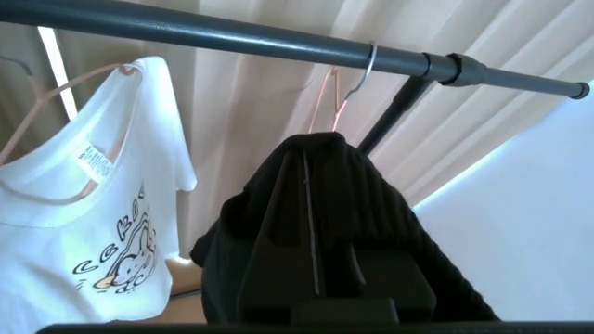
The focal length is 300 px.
Calculate the distance from the surface at (180, 265) to the surface at (466, 196). A rough figure will do.
=> 131 cm
How far from the camera would you say the surface at (146, 307) is? A rough figure will do.
=> 79 cm
Please report the distance between the lens and the surface at (83, 182). A rough figure will do.
=> 34 cm
Give me the range from the camera to the surface at (470, 161). A rough figure will do.
=> 127 cm
What's the straight distance from the surface at (83, 182) over to the surface at (219, 96)? A rough figure will do.
=> 34 cm
distance camera the surface at (22, 307)
A rough figure will do.
=> 26 cm
From the camera, how far is the surface at (180, 265)? A rough figure will do.
=> 129 cm
Give me the direct distance from the surface at (470, 161) to the surface at (22, 307). A rough figure will do.
=> 141 cm
